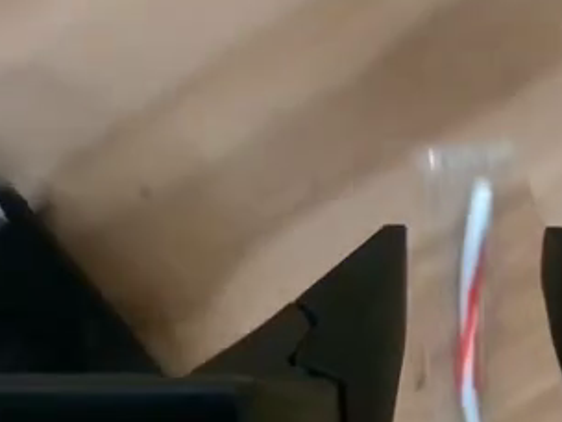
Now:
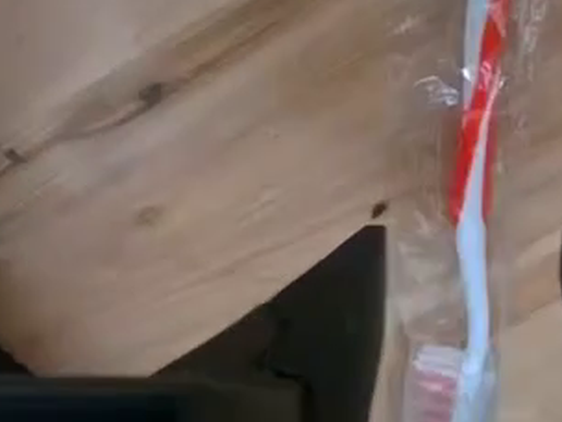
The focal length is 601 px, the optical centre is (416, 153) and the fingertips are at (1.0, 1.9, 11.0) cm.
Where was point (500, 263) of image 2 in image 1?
[487, 416]
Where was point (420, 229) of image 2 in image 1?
[441, 393]
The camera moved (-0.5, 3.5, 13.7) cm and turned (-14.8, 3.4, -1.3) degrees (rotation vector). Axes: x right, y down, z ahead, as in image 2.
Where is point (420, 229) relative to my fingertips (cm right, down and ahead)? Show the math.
Same point in image 1: (441, 393)
Lens distortion: too large to triangulate
Estimated depth ≈ 14.2 cm
Right of the camera = (x - centre x) × depth / focal length = (420 - 416) × 14.2 / 601 = 0.1 cm
Down from the camera = (y - centre y) × depth / focal length = (229 - 153) × 14.2 / 601 = 1.8 cm
From the fingertips = (right, down, depth) - fingertips = (0.1, 1.8, 14.2) - (1.0, 1.9, 11.0) = (-0.9, -0.1, 3.2) cm
Would closing now pinch that exact spot? no
